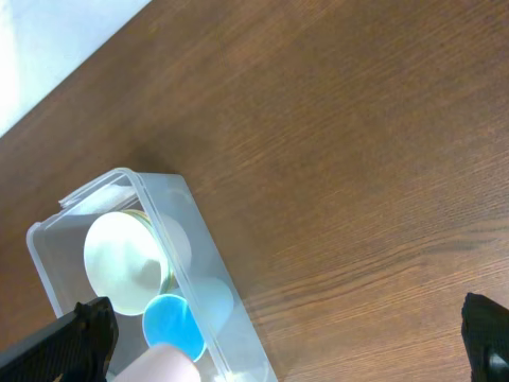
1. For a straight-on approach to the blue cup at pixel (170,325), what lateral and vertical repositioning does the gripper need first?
Left 116 mm; down 202 mm.
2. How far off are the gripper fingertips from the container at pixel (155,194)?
300 mm.
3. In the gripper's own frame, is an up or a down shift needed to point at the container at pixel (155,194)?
Down.
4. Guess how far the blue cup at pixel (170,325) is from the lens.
353 mm.
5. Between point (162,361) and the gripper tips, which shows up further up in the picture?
The gripper tips.
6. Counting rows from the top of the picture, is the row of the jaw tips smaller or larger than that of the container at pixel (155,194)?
Larger.
